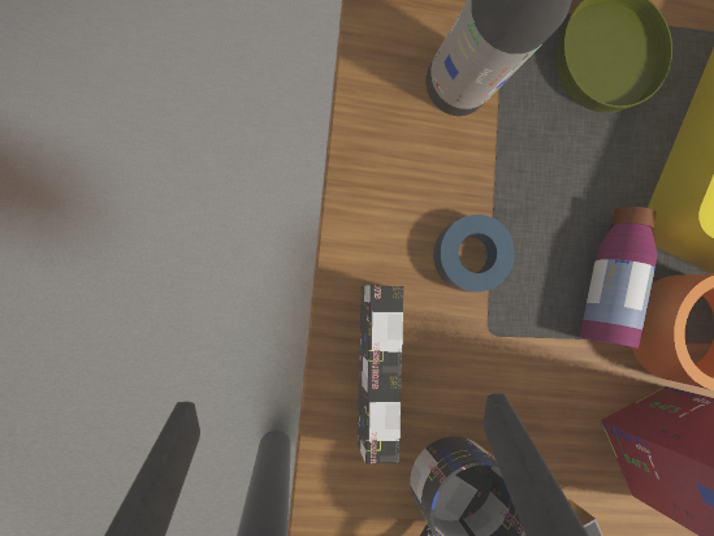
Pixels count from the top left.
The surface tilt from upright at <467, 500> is 90°.
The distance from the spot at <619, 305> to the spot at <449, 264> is 5 inches.
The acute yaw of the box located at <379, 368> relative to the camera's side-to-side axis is 89°.
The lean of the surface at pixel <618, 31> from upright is 90°.
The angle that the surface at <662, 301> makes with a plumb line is 0°.
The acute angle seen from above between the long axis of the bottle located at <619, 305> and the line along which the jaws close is 77°.
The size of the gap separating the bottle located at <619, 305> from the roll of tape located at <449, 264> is 3 inches.
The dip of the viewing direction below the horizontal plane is 82°.
